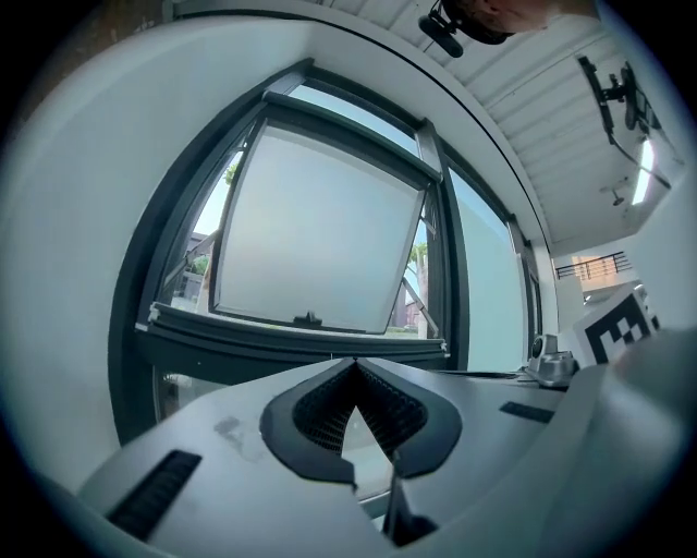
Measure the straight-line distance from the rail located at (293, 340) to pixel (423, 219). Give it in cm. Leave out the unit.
75.8
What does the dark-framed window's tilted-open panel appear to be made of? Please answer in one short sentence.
It appears to be made of frosted glass.
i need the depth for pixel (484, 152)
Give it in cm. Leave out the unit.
100.4
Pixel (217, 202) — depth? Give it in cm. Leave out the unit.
44.8
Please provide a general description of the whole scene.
The photograph is a wide, fisheye view of an interior with pale walls and a ribbed white ceiling. A dark-framed window with a panel tilted open dominates the view, and some greenery is visible outside. Gripper jaws with dark textured inner surfaces appear in the foreground, and part of a person's head is visible at the top.
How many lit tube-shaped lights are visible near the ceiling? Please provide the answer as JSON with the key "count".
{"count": 1}
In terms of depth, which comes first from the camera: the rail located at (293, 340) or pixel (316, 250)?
rail located at (293, 340)
